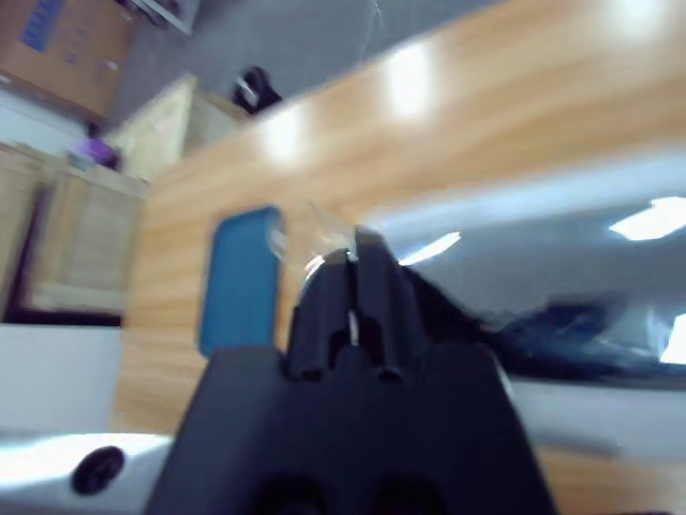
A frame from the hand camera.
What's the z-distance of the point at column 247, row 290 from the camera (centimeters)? Close to 48 centimeters.
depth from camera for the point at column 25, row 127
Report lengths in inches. Roughly 127 inches from the viewpoint.
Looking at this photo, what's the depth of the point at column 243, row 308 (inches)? The point at column 243, row 308 sits about 19 inches away.
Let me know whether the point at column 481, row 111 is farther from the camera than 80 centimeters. no
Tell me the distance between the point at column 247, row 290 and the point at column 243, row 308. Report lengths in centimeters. About 3 centimeters apart.
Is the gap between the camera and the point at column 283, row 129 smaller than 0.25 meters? no
